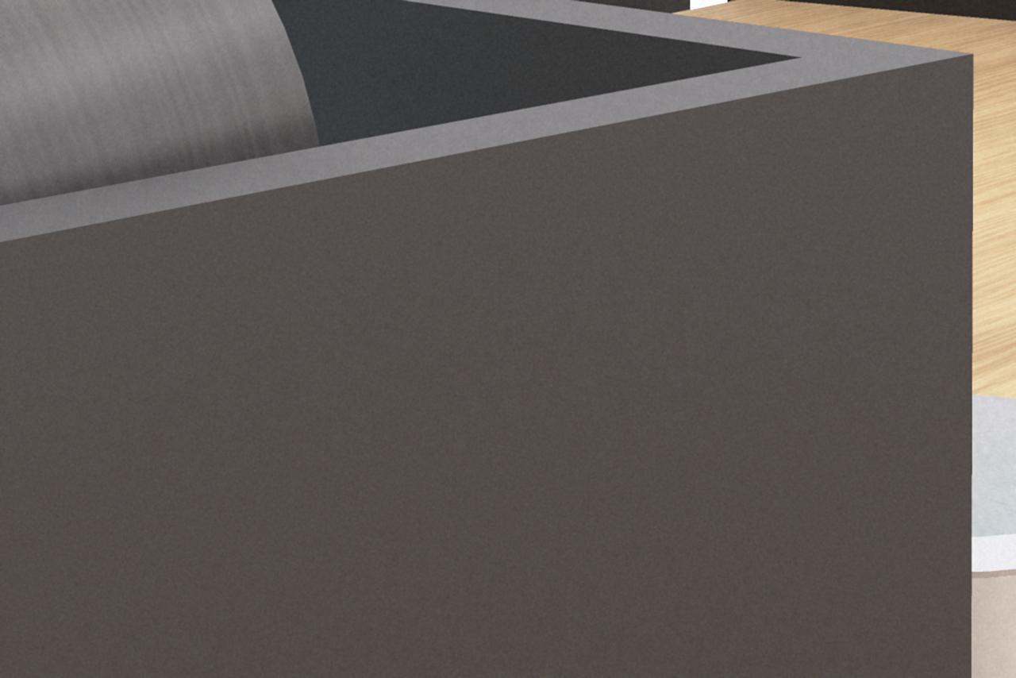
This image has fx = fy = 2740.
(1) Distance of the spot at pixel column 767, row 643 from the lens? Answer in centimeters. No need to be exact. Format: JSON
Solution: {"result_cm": 31}
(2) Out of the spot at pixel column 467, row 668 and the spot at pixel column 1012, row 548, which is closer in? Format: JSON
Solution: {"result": "spot at pixel column 467, row 668"}
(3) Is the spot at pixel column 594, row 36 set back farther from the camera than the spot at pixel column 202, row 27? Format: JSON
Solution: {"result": true}
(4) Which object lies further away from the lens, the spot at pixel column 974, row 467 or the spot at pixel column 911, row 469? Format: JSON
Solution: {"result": "spot at pixel column 974, row 467"}
